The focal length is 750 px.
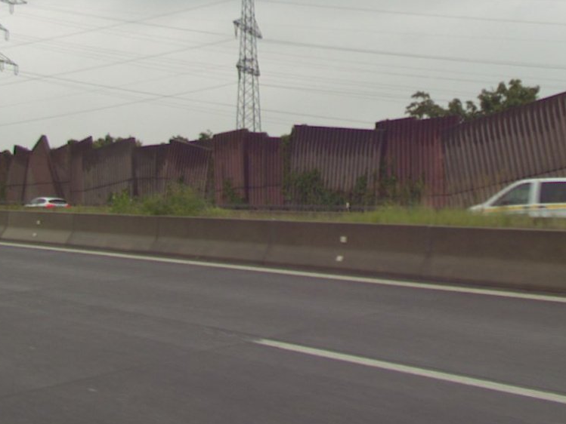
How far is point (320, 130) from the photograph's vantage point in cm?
4179

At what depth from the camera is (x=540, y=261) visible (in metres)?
10.3

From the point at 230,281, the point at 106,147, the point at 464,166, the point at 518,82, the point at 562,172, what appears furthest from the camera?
the point at 106,147

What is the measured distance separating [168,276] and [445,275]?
469 centimetres

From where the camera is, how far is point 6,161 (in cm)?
6840

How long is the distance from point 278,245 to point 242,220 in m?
3.01

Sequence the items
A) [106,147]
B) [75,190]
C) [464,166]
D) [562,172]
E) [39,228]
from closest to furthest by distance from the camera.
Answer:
[39,228], [562,172], [464,166], [75,190], [106,147]

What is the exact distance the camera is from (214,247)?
1511cm

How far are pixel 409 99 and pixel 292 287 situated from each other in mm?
35568

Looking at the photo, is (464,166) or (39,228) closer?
(39,228)

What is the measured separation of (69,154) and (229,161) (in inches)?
748

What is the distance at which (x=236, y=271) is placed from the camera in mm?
13514

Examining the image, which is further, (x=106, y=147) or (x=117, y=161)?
(x=106, y=147)

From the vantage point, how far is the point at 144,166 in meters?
54.0

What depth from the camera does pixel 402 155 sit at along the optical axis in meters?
38.0

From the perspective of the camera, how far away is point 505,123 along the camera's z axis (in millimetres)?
33611

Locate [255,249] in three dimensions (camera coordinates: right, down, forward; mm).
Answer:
(-494, 680, 14276)

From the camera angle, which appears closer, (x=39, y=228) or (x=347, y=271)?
(x=347, y=271)

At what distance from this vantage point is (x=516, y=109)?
124 ft

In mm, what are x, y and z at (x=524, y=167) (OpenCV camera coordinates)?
(10775, -1906, 32884)

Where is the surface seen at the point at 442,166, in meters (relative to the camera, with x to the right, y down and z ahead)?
(7.77, -2.17, 36.16)

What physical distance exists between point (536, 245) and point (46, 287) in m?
7.26

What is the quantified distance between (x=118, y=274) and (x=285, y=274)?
9.89 ft
